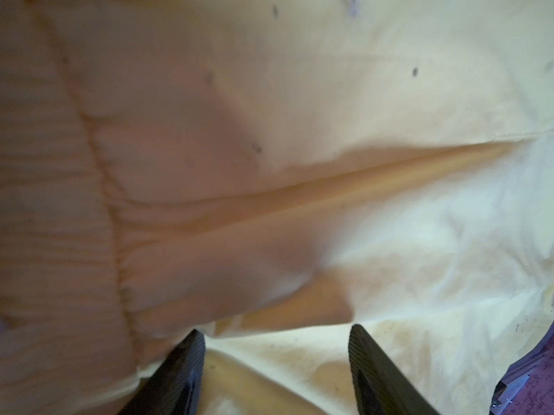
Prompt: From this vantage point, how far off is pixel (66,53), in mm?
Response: 51 mm

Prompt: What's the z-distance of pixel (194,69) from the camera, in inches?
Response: 2.5 in

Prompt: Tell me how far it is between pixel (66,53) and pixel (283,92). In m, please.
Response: 0.053 m

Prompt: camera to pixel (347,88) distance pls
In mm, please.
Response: 79 mm

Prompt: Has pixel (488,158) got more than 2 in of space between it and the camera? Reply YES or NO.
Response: YES

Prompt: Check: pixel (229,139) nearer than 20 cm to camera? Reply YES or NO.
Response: YES

